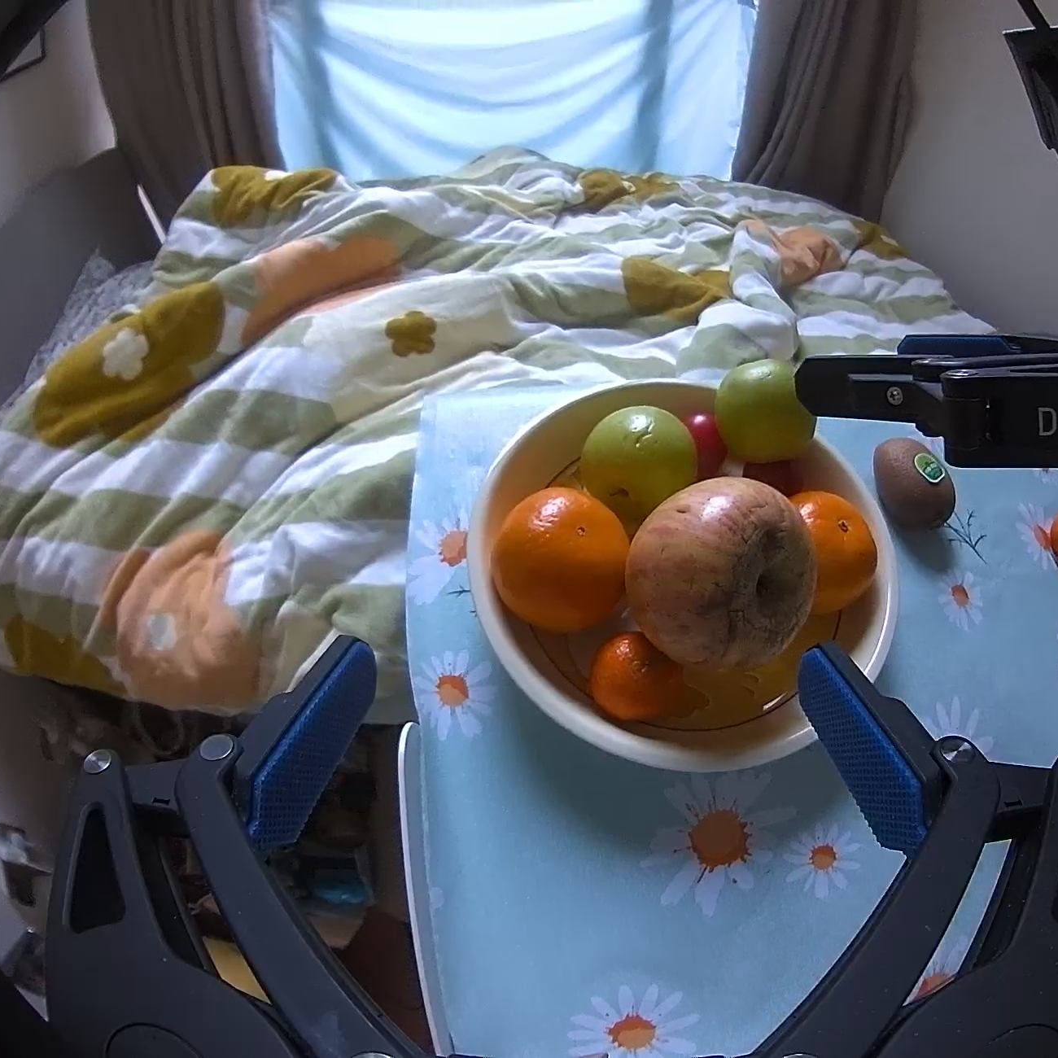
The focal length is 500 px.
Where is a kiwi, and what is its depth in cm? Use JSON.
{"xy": [916, 490], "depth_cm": 24.5}
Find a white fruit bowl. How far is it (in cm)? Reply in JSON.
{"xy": [541, 453], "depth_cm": 25.0}
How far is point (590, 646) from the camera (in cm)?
21.0
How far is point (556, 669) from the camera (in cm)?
20.1
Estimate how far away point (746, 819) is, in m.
0.17
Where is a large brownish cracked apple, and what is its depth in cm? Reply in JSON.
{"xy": [722, 560], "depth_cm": 14.9}
